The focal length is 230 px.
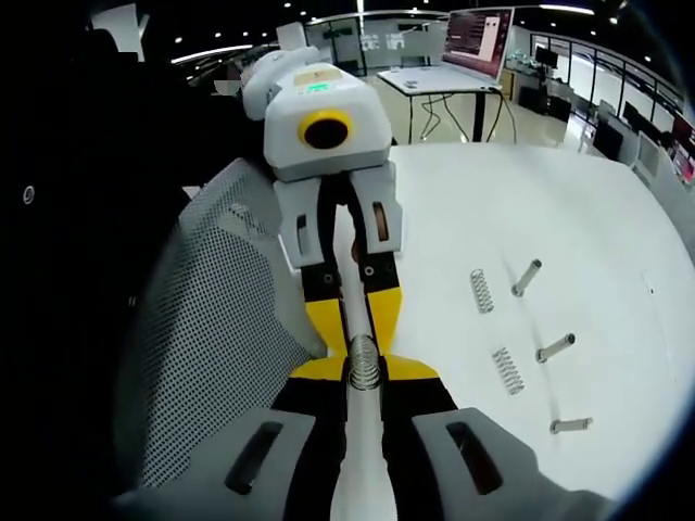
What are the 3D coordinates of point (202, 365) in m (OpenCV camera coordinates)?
(-0.121, 0.086, 0.136)

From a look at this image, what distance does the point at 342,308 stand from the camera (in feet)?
0.457

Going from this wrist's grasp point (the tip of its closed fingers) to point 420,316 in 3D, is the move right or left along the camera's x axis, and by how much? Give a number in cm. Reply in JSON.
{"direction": "right", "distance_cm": 6.5}

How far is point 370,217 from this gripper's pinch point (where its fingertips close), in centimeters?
8.7

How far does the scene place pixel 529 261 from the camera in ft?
0.809

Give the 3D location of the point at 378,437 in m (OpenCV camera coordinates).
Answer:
(0.020, 0.166, 0.160)

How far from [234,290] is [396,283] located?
0.148 m

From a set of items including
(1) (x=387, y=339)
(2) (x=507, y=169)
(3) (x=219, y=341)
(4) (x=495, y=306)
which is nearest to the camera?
(1) (x=387, y=339)

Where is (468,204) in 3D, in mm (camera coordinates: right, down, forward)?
(179, -82, 330)

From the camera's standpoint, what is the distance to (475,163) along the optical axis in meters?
0.405

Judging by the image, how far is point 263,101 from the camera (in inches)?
3.94

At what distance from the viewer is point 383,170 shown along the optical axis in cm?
14.2

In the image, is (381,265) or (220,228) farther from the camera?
(220,228)

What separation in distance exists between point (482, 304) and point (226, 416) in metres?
0.273

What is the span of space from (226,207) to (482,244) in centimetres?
31.0

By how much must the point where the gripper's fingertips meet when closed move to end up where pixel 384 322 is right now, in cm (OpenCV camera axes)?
(1.3, -2.2, 0.7)

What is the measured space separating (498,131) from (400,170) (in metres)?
2.745

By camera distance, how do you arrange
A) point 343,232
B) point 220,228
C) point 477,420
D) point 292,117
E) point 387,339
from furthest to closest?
point 343,232
point 220,228
point 387,339
point 292,117
point 477,420

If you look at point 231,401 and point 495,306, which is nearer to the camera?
point 231,401

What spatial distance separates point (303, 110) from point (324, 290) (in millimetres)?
99

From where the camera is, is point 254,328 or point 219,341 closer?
point 219,341

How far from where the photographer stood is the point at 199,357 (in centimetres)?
13.6

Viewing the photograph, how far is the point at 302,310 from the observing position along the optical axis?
0.263 metres

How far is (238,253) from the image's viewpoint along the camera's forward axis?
20.3 centimetres

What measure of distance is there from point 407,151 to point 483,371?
0.447 meters

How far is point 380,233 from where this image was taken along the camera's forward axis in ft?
0.464

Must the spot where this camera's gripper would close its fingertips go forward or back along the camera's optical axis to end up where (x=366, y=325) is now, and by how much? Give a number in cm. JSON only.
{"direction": "forward", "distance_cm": 11.2}
